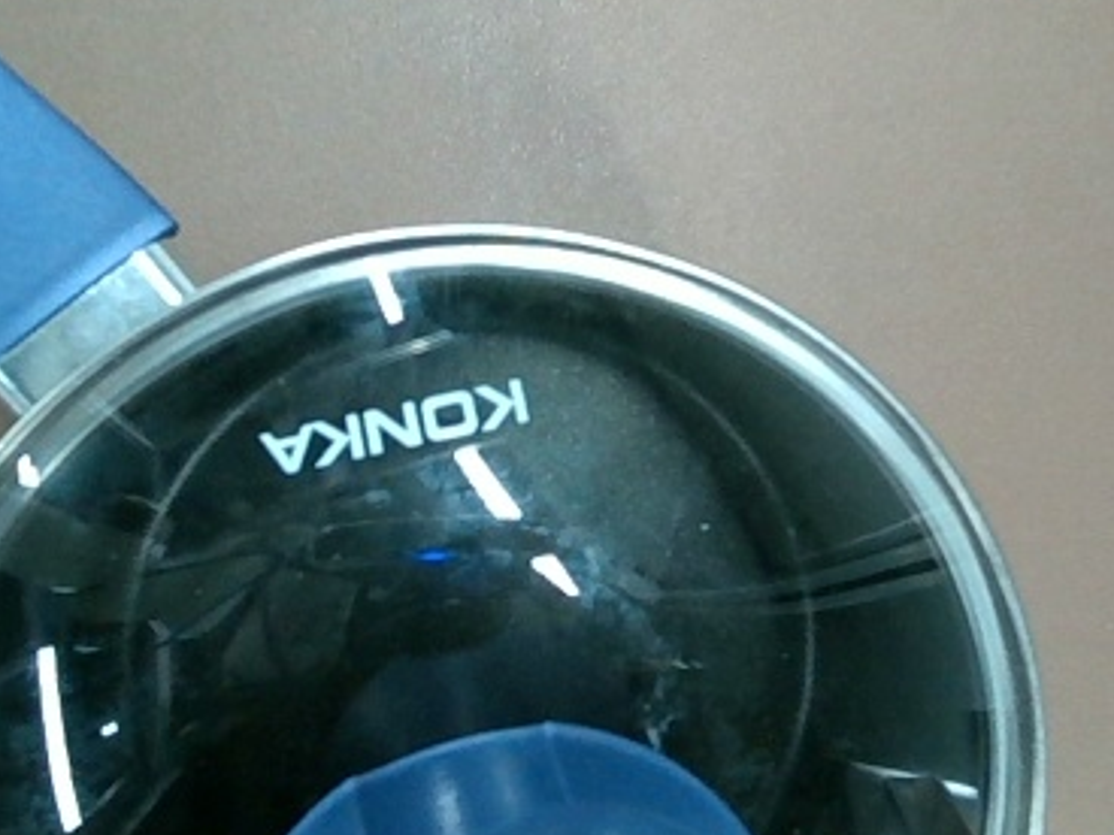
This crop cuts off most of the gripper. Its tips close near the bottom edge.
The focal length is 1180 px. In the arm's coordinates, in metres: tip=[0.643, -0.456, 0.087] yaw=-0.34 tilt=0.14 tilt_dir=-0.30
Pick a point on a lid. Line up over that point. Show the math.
Lid: pixel (419, 491)
Going straight down, the gripper lands at: (541, 798)
Error right in the image ≈ -0.016 m
Error up in the image ≈ 0.041 m
Image right, in the arm's axes = (cos(yaw), sin(yaw)) = (cos(-0.34), sin(-0.34)) = (0.943, -0.333)
Image up, in the arm's axes = (-sin(yaw), cos(yaw)) = (0.333, 0.943)
Move = error right × image right + error up × image up = -0.016 × (0.943, -0.333) + 0.041 × (0.333, 0.943) = (-0.001, 0.044) m
Goal = tip + move = (0.643, -0.456) + (-0.001, 0.044) = (0.642, -0.412) m
Distance to move = √((-0.001)² + 0.044²) = 0.044 m
Already lined up (within 0.02 m)? 0.044 ≥ 0.02, so no
